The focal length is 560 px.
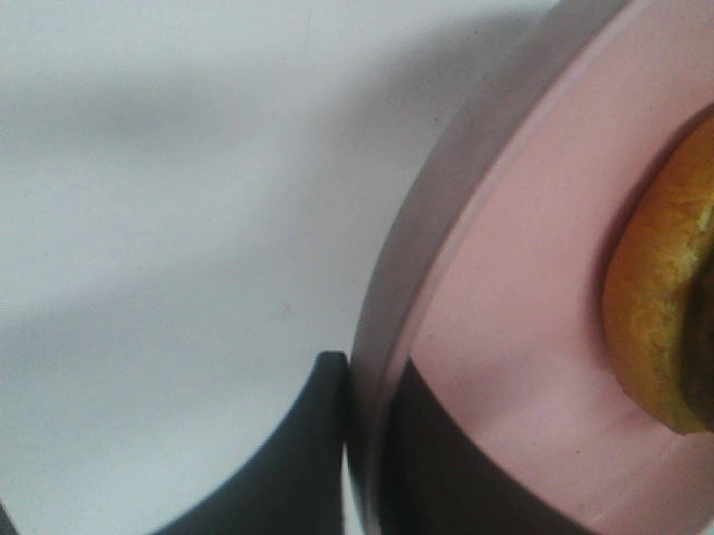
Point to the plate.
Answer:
(536, 336)

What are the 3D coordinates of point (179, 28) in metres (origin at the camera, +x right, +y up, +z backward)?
(-0.053, 0.065, -0.167)

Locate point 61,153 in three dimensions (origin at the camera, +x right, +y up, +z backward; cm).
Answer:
(-8.7, 2.7, -16.5)

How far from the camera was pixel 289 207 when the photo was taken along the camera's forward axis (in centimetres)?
20.8

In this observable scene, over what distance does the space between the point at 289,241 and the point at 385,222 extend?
43 mm

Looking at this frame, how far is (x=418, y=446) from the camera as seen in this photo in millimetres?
80

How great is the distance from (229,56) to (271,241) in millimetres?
67

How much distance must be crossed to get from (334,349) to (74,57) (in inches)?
6.00

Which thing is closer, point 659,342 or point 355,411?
point 355,411

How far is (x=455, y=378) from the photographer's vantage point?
0.124 m

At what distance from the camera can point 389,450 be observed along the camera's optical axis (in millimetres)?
88

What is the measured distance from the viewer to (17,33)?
149mm

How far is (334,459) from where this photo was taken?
8.3 centimetres

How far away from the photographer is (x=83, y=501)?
21.2 cm

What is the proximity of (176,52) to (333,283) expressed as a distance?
0.106 meters

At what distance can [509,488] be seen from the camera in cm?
7.1

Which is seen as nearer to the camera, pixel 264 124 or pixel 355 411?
pixel 355 411

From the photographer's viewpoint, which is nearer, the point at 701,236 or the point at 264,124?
the point at 701,236
